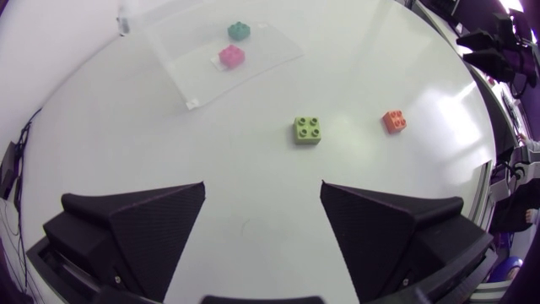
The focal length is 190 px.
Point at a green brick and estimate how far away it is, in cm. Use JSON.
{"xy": [307, 129], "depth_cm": 24.0}
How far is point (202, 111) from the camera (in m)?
0.27
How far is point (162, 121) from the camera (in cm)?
26.3
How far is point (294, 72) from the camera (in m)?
0.30
